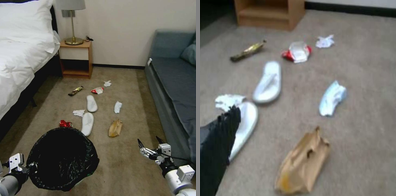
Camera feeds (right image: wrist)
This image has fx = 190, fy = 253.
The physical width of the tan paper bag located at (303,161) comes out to 9.9cm.
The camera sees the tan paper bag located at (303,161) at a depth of 51.9cm.
